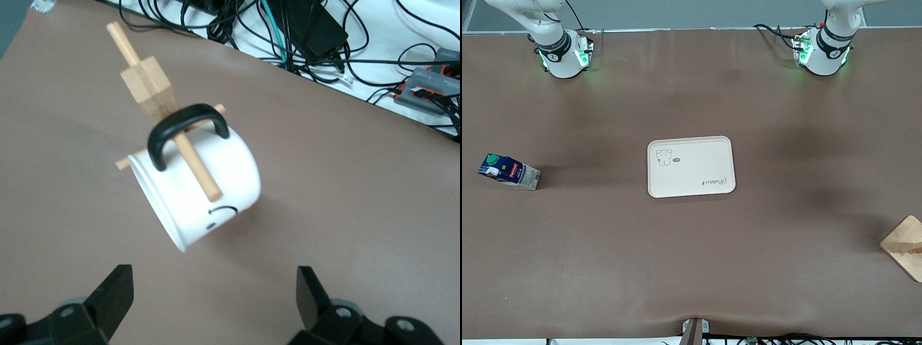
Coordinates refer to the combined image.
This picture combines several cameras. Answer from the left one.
[request] Find the distance between the cup at (240, 173) and the spot at pixel (168, 65). Report lengths in metres. Leave out the unit.
[reply] 0.42
[request] Find the distance between the spot at pixel (255, 12) and the spot at pixel (310, 198). Report lengths in metres. Leave out the unit.
[reply] 0.41
[request] Find the distance between the spot at pixel (80, 216) and the spot at pixel (345, 203). Report lengths in metres. Leave out the unit.
[reply] 0.48
[request] Find the distance between the spot at pixel (346, 259) and the spot at pixel (229, 112). Report lengths in metres. Leave out the unit.
[reply] 0.34
[request] Is the spot at pixel (229, 112) nearer the camera than the cup at (240, 173) is?
[reply] no
